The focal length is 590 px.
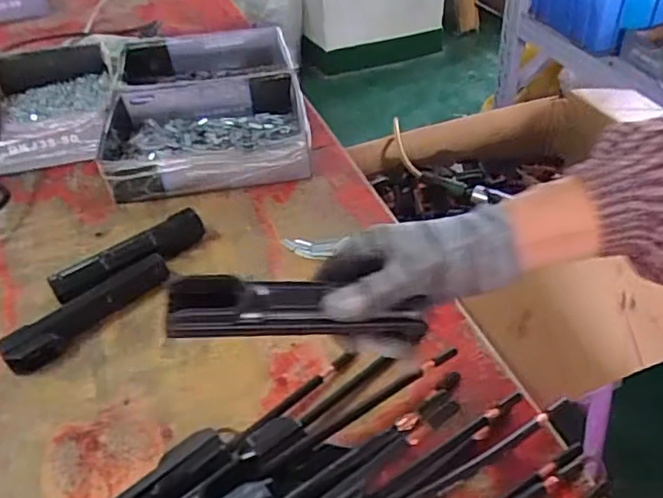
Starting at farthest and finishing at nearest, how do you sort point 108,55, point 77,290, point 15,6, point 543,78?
point 543,78 > point 15,6 > point 108,55 > point 77,290

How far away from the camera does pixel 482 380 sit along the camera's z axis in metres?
0.51

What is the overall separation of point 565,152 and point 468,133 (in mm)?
218

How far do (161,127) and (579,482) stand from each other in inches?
27.37

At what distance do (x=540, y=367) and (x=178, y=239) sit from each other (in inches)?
17.36

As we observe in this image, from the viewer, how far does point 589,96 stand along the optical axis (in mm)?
1016

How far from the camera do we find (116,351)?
567 mm

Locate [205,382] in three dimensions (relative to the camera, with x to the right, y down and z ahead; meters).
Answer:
(-0.109, 0.115, 0.539)

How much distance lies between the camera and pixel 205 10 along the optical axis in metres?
1.39

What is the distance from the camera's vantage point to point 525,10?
64.35 inches

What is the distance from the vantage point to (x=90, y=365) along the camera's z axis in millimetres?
561

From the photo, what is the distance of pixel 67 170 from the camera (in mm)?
821

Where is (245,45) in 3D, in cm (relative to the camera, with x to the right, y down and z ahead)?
(-14.6, -34.9, 100.5)

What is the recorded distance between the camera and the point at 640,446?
1.43 meters

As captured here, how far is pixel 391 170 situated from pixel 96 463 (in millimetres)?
650

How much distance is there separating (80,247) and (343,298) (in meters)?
0.45

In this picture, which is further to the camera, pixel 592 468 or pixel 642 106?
pixel 592 468

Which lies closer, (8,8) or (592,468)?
(592,468)

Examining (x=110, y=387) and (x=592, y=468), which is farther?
(x=592, y=468)

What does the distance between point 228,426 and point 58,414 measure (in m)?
0.15

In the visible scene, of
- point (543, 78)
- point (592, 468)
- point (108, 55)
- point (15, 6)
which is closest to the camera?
point (108, 55)

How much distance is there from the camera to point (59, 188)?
0.79m

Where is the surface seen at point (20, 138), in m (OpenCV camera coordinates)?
(-0.400, -0.145, 0.794)
